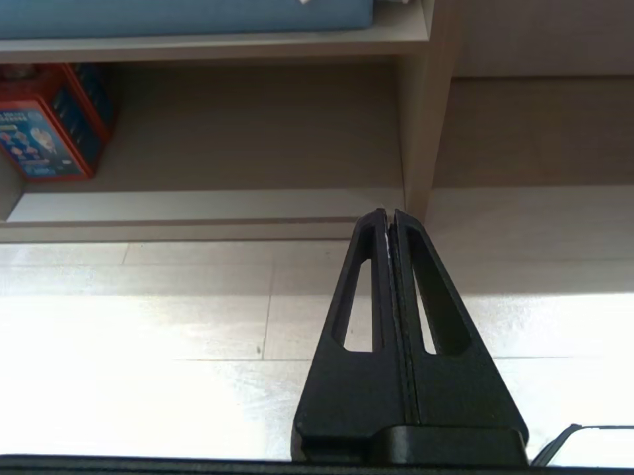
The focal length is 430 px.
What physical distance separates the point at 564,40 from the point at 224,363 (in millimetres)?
1060

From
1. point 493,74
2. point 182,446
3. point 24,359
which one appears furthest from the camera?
point 493,74

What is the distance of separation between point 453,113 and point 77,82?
81.7 cm

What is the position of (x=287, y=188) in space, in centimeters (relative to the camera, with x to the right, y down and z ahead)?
(-5.6, -9.9, 87.2)

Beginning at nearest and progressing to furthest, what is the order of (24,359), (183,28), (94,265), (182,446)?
1. (183,28)
2. (182,446)
3. (24,359)
4. (94,265)

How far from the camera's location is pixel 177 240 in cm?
91.2

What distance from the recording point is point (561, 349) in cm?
70.8

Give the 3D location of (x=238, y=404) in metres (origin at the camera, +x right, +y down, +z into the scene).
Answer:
(-0.128, 0.275, 0.719)

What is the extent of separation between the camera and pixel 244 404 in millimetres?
716

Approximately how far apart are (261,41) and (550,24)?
789mm

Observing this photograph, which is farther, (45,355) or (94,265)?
(94,265)

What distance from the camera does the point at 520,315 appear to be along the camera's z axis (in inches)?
29.53

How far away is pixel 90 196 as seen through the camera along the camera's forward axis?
91.0 cm

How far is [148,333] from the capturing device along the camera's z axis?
0.806 metres

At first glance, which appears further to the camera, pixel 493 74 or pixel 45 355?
pixel 493 74

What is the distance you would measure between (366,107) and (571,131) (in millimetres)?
492

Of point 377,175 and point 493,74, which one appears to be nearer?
point 377,175

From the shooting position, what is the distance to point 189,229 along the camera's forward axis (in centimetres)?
87.8

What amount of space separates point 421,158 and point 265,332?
1.340ft

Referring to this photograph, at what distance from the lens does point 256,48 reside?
0.557 m

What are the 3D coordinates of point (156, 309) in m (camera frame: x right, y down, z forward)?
(-0.299, 0.134, 0.833)

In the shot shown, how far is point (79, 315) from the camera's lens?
0.839 metres

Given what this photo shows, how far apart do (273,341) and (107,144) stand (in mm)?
586
